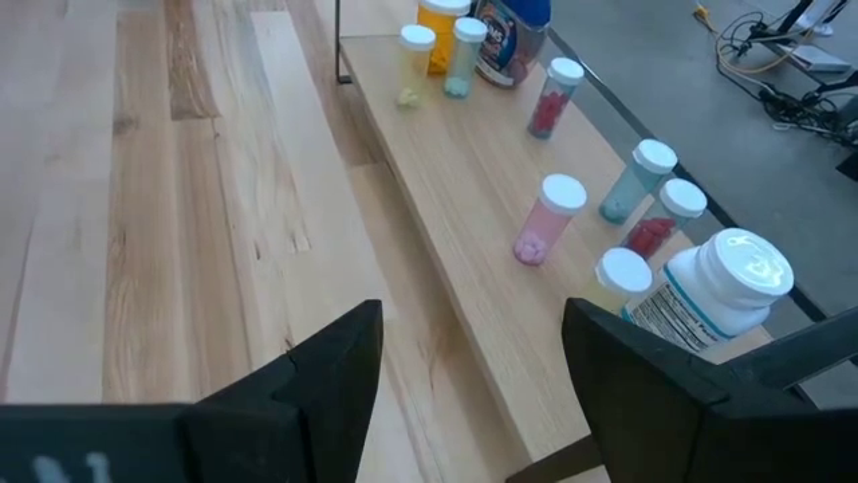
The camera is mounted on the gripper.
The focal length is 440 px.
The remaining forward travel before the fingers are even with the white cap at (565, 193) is 14.5cm.
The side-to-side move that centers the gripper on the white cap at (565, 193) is 6.3cm right.
